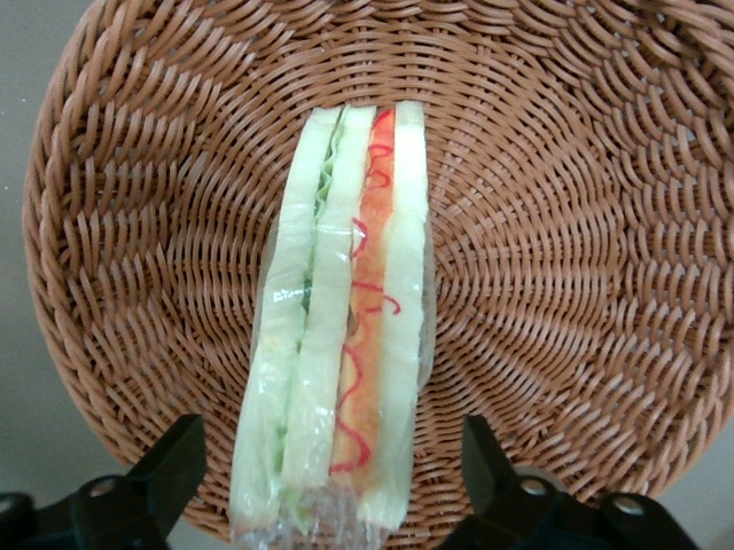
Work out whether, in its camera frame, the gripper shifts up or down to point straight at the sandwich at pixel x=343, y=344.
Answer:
up
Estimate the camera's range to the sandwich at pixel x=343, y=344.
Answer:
approximately 5.1 inches
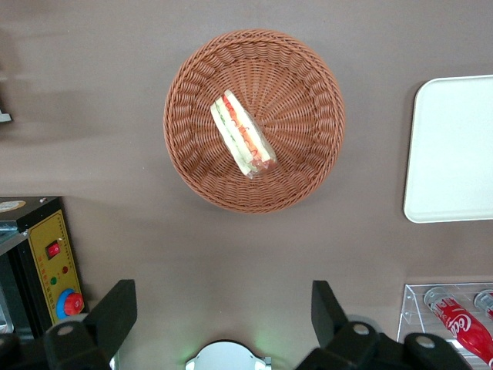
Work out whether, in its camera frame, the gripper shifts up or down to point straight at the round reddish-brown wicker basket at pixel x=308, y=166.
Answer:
up
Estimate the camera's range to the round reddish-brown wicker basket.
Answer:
approximately 20.8 inches
